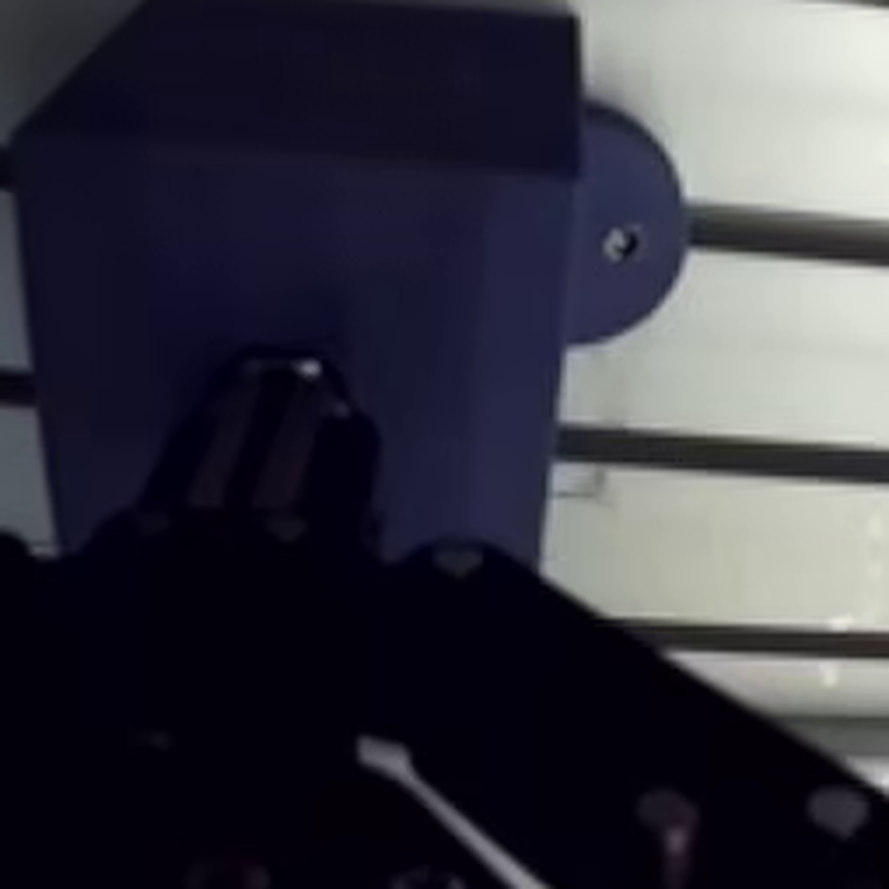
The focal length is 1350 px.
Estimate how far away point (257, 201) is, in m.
0.168
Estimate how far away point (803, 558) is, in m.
0.280
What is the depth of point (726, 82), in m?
0.230
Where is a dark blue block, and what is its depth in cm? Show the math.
Location: (299, 162)
Opposite edges: (26, 267), (565, 279)
Apparent size = √((565 - 26)² + (279 - 267)²) = 539 px
True size ≈ 7.2 cm
Distance from the camera = focal length × true size / apparent size = 1350 × 7.2 / 539 = 18.0 cm
